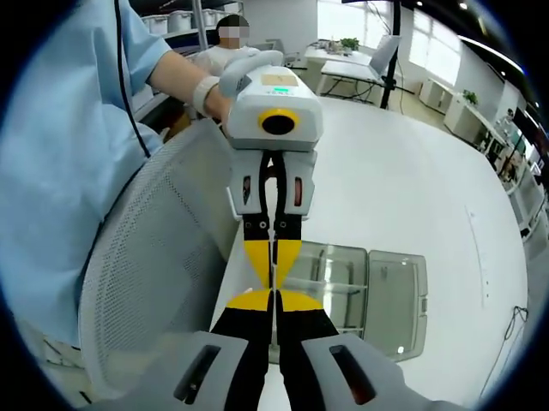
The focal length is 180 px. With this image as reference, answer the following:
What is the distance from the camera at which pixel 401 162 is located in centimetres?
37.9

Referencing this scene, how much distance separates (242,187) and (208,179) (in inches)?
6.23

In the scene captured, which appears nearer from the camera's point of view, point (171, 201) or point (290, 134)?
point (290, 134)

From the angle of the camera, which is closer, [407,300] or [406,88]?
[407,300]

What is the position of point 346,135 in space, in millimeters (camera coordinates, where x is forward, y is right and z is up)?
(440, 194, 201)

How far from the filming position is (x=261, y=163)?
6.17 inches

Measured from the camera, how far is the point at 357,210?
1.007 feet

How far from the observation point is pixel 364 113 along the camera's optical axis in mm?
528

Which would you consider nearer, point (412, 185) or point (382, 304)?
point (382, 304)

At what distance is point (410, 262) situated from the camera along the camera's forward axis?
8.49 inches

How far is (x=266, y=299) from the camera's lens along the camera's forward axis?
93 millimetres

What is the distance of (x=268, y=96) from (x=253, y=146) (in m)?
0.057

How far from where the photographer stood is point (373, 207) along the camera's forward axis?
308mm

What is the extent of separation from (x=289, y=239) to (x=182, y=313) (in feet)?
0.790

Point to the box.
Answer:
(359, 286)

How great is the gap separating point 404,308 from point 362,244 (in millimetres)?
129

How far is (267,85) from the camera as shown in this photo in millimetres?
100

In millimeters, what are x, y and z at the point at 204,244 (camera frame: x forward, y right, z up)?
(291, -121, -60)
